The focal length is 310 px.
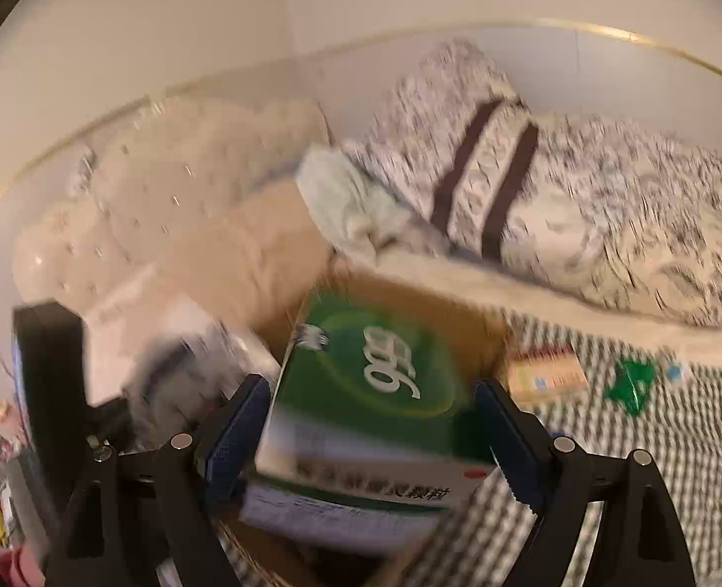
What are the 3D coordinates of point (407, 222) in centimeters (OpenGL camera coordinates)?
(9.2, 13.9, -59.0)

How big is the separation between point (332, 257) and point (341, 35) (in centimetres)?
122.1

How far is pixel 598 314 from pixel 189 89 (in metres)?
1.53

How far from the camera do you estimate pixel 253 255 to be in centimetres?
54.4

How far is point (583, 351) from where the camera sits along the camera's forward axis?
34.9cm

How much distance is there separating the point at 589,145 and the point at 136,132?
53.42 inches

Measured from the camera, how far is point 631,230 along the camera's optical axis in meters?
0.33

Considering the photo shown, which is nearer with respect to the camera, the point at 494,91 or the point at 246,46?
the point at 494,91

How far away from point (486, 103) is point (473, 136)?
0.327ft

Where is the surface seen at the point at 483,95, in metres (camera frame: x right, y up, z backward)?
(0.242, 0.400, -0.488)

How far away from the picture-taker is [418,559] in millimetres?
211

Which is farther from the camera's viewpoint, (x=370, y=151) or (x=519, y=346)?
(x=370, y=151)

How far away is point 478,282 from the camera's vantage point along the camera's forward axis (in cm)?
53.3

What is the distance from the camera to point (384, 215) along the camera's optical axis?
1.984ft

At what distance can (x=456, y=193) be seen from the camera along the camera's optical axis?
1.491ft

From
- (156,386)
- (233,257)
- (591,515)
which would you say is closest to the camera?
(156,386)

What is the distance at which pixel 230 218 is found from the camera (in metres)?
0.63
